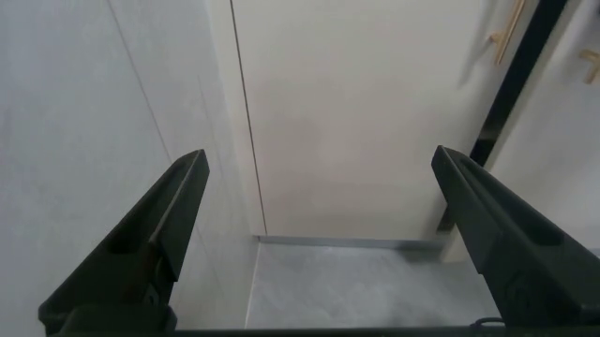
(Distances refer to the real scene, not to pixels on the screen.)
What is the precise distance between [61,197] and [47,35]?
3.57 inches

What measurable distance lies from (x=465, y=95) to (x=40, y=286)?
538 millimetres

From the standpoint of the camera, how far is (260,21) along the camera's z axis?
16.24 inches

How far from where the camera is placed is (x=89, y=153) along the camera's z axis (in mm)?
199

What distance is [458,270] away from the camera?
2.576 ft

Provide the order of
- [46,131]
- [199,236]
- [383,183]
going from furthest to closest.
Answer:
[383,183]
[199,236]
[46,131]

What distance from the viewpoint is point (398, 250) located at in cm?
81.4

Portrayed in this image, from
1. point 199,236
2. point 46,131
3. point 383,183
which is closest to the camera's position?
point 46,131

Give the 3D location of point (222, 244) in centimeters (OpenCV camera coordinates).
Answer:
(-12.7, 12.0, 50.7)

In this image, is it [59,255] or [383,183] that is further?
[383,183]

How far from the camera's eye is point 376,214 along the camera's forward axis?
675mm

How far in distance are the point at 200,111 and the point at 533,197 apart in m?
0.652

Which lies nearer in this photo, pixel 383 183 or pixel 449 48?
pixel 449 48

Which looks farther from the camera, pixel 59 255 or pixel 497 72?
pixel 497 72

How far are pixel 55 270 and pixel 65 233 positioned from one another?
0.021m

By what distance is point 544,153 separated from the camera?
541mm

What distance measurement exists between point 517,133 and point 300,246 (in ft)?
1.791

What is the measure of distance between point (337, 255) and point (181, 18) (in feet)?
2.152

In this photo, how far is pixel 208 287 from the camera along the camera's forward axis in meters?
0.443

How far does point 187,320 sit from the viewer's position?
1.234 feet

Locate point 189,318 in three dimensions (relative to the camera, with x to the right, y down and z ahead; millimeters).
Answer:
(-138, 184, 382)

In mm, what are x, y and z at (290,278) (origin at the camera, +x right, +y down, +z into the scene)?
(-23, 266, 769)

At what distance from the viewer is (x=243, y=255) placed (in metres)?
0.654
